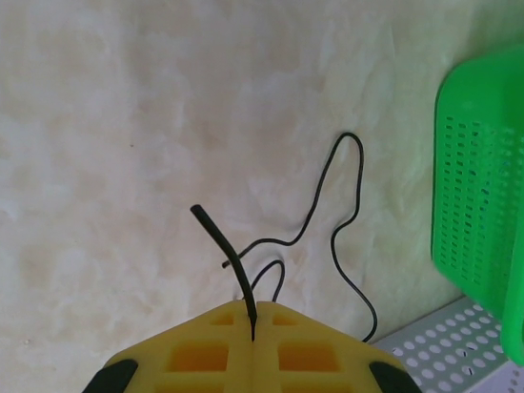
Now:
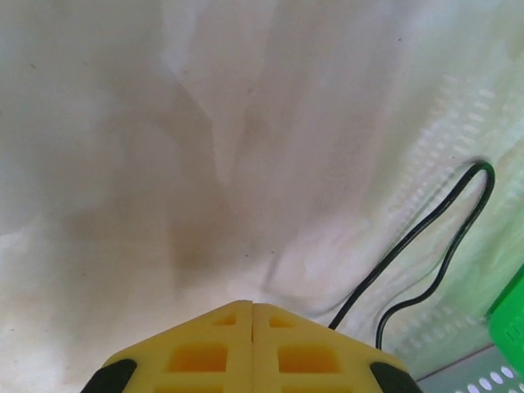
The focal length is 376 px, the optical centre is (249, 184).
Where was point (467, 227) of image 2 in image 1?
[356, 180]
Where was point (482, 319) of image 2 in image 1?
[431, 262]
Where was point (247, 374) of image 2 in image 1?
on the gripper
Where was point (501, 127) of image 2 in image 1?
[338, 121]
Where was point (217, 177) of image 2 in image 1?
[204, 161]
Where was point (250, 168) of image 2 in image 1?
[216, 155]
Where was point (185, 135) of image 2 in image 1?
[188, 145]
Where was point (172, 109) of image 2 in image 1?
[182, 136]
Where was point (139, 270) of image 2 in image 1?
[182, 207]
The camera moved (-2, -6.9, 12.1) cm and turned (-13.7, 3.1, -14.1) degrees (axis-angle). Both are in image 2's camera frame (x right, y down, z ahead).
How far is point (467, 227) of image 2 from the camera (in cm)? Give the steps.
Same point in image 1: (356, 180)
Lens distortion: small
Without the rotation = (356, 180) rotated by (13.7, -3.1, 14.1) degrees = (345, 114)
Disparity in x = 345 − 467 = -122 px
Pixels from centre = 345 − 249 = 96 px
Depth = (focal length × move right − pixels from centre × move ahead) ÷ disparity = (376 × (-2) − 96 × 12.1) ÷ (-122) = (-752 − 1161.6) ÷ (-122) = -1913.6 ÷ (-122) = 15.7 cm
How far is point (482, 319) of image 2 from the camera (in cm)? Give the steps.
Same point in image 1: (431, 262)
Lens distortion: small
Without the rotation = (431, 262) rotated by (13.7, -3.1, 14.1) degrees = (389, 208)
Disparity in y = 208 − 319 = -111 px
Pixels from centre = 208 − 184 = 24 px
Depth = (focal length × move down − pixels from centre × move ahead) ÷ disparity = (376 × (-6.9) − 24 × 12.1) ÷ (-111) = (-2594.4 − 290.4) ÷ (-111) = -2884.8 ÷ (-111) = 26.0 cm
